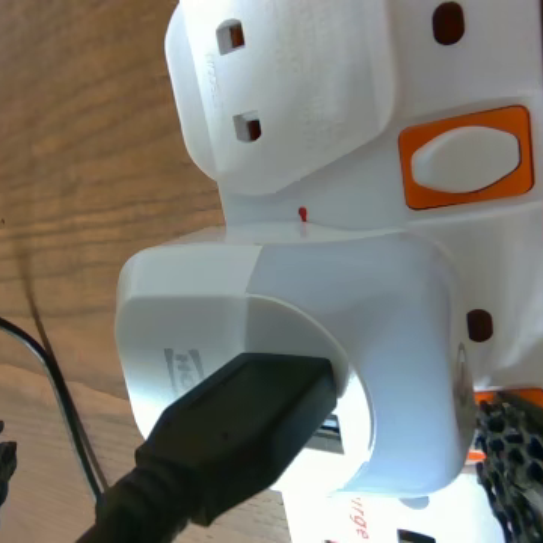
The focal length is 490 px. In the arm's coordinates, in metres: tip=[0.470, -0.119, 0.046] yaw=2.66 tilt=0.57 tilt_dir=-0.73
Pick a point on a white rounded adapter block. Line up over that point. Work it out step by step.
White rounded adapter block: at (279, 62)
Spot straight below the gripper: (329, 341)
Offset right in the image ≈ -0.004 m
Offset up in the image ≈ 0.072 m
Image right, in the arm's axes = (cos(yaw), sin(yaw)) = (cos(2.66), sin(2.66)) = (-0.886, 0.463)
Image up, in the arm's axes = (-sin(yaw), cos(yaw)) = (-0.463, -0.886)
Move = offset right × image right + offset up × image up = -0.004 × (-0.886, 0.463) + 0.072 × (-0.463, -0.886) = (-0.030, -0.066) m
New position = tip + move = (0.470, -0.119) + (-0.030, -0.066) = (0.440, -0.185) m
Length of the move = √((-0.030)² + (-0.066)²) = 0.072 m
Lined up before the move (within 0.02 m)? 0.072 ≥ 0.02, so no
